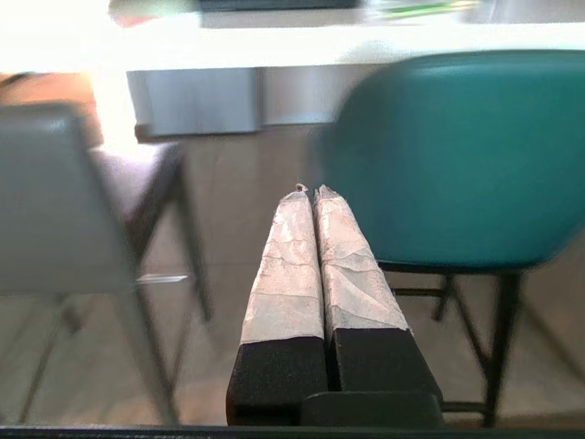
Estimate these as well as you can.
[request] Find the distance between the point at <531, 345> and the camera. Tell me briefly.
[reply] In camera coordinates, the point at <531, 345> has a depth of 114.8 cm.
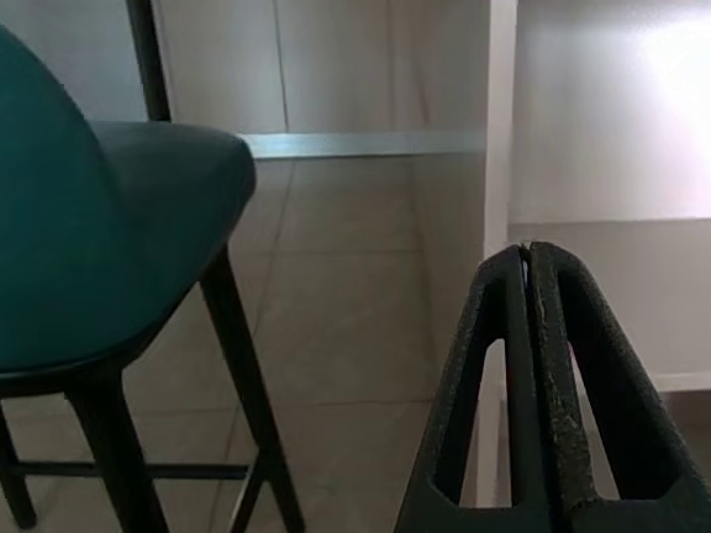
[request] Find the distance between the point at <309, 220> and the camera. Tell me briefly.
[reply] In camera coordinates, the point at <309, 220> has a depth of 214.3 cm.
